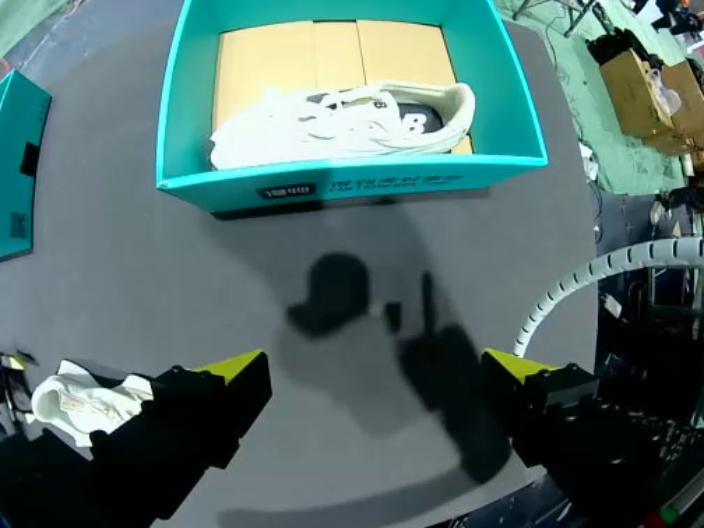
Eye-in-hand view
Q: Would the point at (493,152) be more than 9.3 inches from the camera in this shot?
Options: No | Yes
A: Yes
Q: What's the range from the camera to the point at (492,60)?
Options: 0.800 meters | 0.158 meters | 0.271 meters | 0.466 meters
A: 0.271 meters
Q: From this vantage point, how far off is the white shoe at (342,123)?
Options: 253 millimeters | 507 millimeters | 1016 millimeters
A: 253 millimeters
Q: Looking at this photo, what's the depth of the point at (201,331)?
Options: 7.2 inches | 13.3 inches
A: 13.3 inches
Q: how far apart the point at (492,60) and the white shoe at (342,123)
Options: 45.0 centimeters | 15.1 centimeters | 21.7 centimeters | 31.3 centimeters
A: 21.7 centimeters
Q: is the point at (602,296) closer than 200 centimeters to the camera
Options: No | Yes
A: Yes
